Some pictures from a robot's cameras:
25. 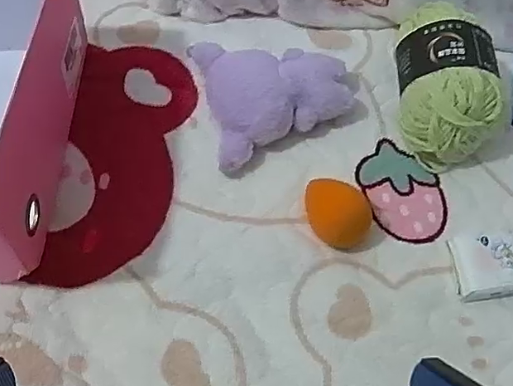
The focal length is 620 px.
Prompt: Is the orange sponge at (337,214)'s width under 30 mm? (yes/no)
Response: no

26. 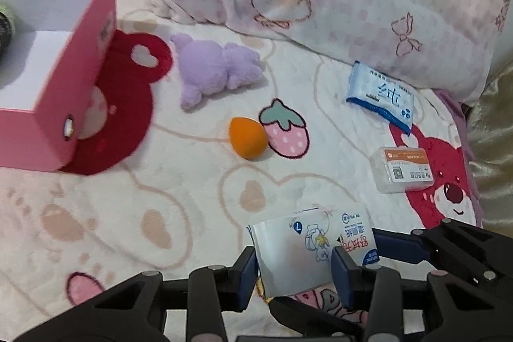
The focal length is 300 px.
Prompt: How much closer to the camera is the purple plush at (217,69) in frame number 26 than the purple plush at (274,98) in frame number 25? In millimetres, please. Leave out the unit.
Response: 94

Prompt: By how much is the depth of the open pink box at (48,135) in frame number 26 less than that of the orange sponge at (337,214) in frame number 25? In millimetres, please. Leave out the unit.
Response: 207

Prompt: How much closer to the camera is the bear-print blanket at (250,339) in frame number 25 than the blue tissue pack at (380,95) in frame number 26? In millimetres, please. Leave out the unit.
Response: 74

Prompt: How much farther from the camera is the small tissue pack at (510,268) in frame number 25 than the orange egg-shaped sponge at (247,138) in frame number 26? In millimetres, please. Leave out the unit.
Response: 56

